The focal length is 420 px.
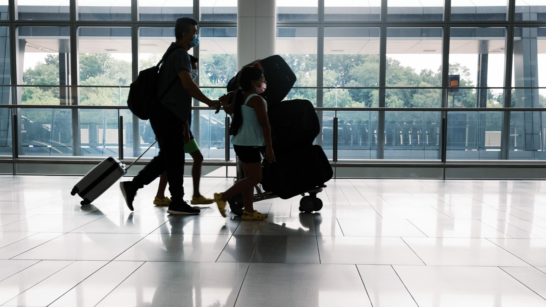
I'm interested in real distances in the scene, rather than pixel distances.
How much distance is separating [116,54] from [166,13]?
4.71 feet

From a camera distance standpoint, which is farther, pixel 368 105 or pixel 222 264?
pixel 368 105

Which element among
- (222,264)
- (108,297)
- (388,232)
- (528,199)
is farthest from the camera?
(528,199)

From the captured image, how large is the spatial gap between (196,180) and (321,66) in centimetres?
596

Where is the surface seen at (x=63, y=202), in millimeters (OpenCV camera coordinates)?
(-2048, 475, 4082)

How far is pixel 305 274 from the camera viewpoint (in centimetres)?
204

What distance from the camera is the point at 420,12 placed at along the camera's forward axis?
9.12 meters

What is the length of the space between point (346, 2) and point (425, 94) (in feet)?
9.55

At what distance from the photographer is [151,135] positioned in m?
6.37

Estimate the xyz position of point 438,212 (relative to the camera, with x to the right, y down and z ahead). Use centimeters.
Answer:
(145, 52, 366)

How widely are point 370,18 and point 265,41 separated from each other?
11.3 feet

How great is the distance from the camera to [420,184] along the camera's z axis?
5562 mm

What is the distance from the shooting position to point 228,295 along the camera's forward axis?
5.82 ft

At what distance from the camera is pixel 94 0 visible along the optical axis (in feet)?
30.8

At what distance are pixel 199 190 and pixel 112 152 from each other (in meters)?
2.97

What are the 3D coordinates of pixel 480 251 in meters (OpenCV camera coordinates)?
(1.23, 0.58, 2.46)

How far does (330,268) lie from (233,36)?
7838mm

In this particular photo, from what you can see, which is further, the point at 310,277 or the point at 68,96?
the point at 68,96

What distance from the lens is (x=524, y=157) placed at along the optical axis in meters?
6.41

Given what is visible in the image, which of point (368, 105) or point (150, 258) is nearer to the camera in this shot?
point (150, 258)

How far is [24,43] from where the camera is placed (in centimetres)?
949

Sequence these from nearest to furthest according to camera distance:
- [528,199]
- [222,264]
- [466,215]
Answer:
[222,264]
[466,215]
[528,199]

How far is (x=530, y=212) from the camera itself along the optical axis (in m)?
3.70
